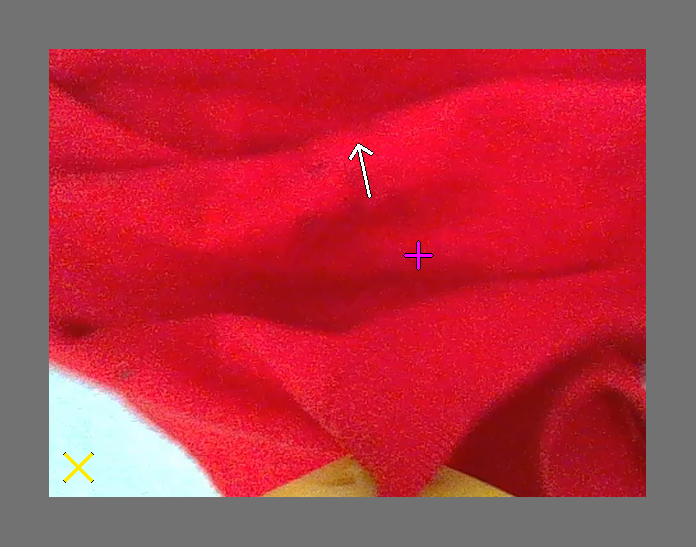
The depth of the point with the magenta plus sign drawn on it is 16.8 cm.
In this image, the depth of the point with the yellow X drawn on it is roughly 21.0 cm.
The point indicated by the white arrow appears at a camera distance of 16.3 cm.
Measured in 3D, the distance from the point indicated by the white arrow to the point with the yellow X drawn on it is 17.4 cm.
